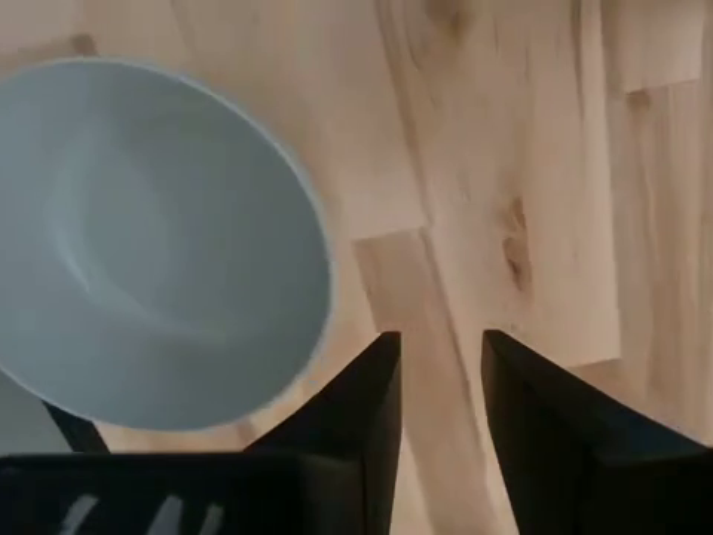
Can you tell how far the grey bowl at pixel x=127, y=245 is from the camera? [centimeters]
25.5 cm.
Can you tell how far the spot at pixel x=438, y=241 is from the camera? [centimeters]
24.1 cm.
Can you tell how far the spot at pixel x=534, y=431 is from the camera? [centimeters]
7.2 cm.
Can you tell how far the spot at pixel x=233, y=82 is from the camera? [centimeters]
22.2 cm.
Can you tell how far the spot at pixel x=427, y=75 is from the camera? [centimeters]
21.4 cm.
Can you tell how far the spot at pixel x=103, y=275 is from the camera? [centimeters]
26.0 cm.
